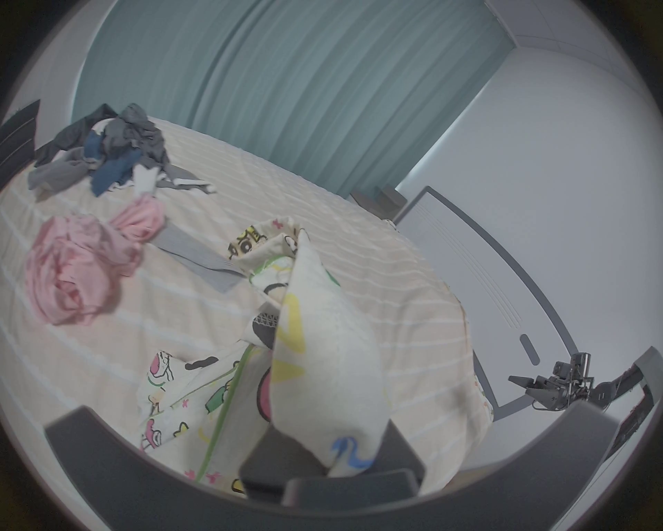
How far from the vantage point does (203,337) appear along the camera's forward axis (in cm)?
22.2

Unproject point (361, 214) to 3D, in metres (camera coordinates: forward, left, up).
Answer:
(1.021, -0.179, 0.297)

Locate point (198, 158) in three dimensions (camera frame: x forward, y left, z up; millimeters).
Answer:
(548, 532, 431)

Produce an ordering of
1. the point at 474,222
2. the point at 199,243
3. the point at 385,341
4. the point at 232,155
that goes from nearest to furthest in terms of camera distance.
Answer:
the point at 199,243
the point at 385,341
the point at 232,155
the point at 474,222

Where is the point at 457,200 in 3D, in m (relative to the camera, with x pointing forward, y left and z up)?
(1.020, -0.860, 0.441)

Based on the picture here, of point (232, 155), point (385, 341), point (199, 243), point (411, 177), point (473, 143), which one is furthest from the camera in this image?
point (411, 177)

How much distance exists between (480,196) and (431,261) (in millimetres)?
533

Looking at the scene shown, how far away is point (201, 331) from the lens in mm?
226

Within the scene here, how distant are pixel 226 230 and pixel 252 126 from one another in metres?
1.088

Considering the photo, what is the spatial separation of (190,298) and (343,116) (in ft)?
4.649

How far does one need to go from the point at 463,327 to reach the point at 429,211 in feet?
2.916

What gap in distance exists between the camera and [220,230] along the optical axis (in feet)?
1.250

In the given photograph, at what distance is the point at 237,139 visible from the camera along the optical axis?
3.329ft

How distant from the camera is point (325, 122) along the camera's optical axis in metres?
1.064

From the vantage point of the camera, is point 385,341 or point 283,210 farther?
point 283,210

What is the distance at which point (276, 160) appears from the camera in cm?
119.1

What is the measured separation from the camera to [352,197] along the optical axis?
61.47 inches

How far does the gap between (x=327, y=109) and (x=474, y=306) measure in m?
1.516

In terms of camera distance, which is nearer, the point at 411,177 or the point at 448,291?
the point at 448,291

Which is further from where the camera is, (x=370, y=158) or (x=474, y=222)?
(x=370, y=158)

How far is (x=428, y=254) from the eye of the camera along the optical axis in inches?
43.58

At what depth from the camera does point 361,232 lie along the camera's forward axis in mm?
876

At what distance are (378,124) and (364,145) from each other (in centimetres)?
19.5
